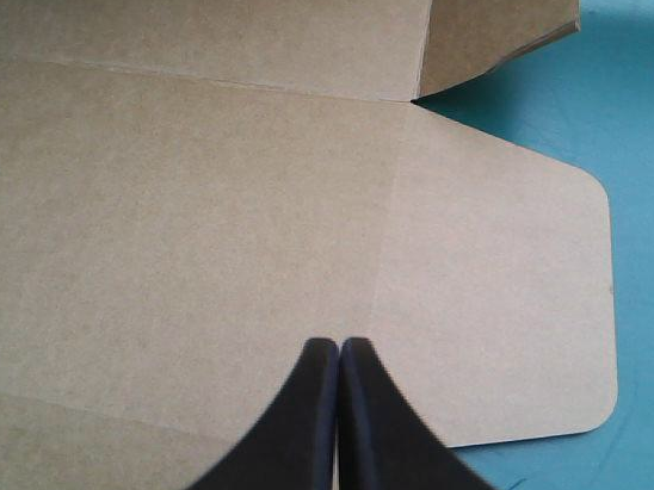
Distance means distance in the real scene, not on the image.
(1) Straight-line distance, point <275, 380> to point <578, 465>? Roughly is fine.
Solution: approx. 118 mm
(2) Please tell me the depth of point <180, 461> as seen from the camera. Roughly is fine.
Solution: approx. 227 mm
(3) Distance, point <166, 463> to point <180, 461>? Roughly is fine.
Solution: approx. 5 mm
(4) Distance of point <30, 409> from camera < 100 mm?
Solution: no
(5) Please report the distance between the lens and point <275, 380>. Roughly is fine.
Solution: approx. 239 mm
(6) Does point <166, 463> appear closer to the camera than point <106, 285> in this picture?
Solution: yes
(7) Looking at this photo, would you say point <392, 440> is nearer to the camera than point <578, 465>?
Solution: yes
